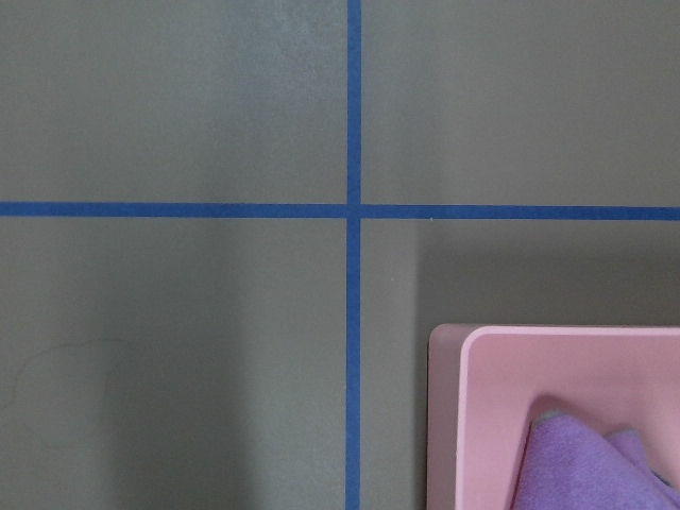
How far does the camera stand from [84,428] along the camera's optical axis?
0.33 meters

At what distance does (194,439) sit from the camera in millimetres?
338

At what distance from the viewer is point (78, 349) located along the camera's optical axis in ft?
1.10

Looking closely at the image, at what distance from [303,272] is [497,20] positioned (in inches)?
9.35

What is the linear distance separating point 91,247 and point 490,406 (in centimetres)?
30.1

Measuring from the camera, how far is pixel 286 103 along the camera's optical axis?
1.158ft

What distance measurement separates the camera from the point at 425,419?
0.35m

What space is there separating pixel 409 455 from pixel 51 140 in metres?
0.33

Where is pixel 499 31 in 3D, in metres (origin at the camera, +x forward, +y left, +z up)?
(0.367, -0.119, 0.166)

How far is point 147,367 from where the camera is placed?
1.109 feet

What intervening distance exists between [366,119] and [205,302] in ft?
0.57

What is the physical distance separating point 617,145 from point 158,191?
0.34m

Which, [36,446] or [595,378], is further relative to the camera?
[595,378]

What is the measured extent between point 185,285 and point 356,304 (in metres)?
0.12

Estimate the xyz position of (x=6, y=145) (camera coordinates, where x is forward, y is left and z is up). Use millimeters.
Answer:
(337, 231, 75)

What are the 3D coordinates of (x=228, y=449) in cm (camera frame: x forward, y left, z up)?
(34.0, 7.8, -13.6)

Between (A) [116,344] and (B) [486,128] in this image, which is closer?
(A) [116,344]

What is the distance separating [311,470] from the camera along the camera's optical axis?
1.126 feet

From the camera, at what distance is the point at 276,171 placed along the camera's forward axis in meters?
0.35

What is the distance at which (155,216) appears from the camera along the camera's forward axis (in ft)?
1.12
